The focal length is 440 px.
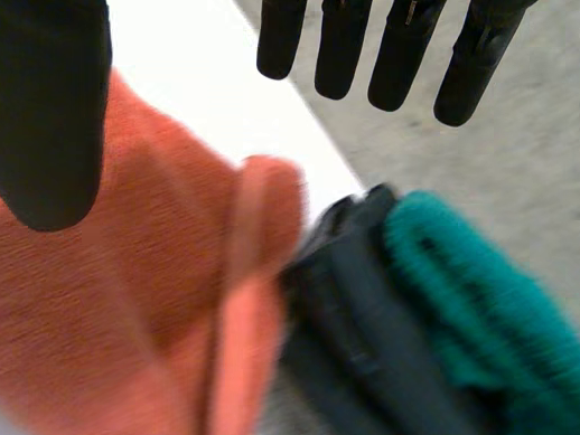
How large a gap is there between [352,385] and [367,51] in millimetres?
485

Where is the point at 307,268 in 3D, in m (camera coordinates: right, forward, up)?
(0.007, 0.196, -0.023)

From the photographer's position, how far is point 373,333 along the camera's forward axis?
18.9 centimetres

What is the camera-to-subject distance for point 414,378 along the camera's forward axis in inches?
7.47

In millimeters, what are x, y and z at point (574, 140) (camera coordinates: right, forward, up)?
(338, 529, 92)

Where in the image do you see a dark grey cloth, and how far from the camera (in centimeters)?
(368, 332), 18.9 centimeters

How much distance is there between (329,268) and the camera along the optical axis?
19.1cm

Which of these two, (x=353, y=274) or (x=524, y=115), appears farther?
(x=524, y=115)

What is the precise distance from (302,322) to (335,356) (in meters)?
0.025

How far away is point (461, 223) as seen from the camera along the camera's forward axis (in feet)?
0.657

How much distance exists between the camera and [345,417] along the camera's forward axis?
0.202 meters

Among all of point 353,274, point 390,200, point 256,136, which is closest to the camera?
point 353,274

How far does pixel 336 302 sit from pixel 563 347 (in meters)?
0.093

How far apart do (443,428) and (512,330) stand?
0.166 ft

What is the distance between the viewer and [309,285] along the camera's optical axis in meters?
0.197

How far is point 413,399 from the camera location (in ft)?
0.619

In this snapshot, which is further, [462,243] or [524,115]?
[524,115]

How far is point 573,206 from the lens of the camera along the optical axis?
0.549 m
